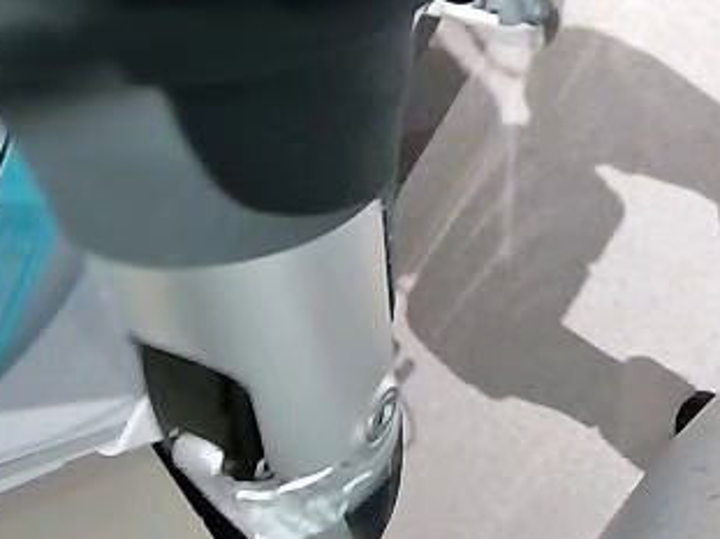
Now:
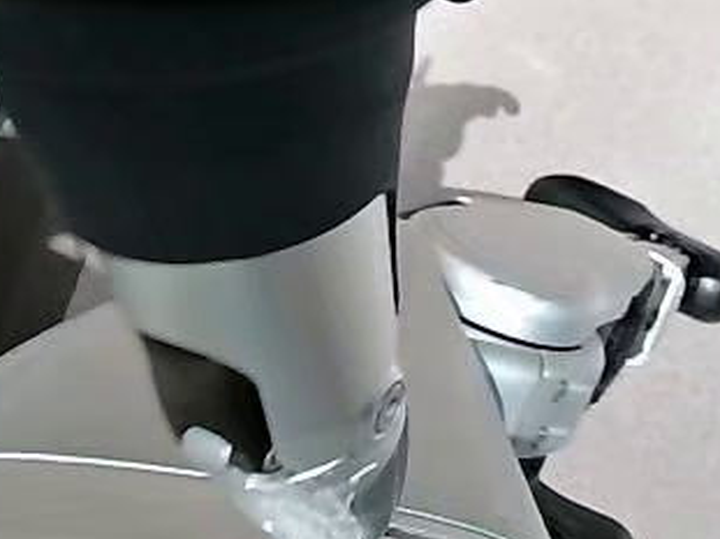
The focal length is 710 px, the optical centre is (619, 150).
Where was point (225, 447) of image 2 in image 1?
on the gripper
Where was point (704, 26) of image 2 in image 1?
out of view
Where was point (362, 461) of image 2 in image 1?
on the gripper
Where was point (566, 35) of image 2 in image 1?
out of view
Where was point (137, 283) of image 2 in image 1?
on the gripper
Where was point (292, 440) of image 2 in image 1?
on the gripper
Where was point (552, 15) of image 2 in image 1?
out of view
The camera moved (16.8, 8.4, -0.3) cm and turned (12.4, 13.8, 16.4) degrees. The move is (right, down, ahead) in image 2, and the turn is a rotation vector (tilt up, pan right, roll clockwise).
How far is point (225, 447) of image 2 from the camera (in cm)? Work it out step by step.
In image 1: it moves with the camera, so can't triangulate
Depth ≈ 7.2 cm
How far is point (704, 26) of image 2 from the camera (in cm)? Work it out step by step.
In image 1: out of view, so can't triangulate
Depth ≈ 62.3 cm
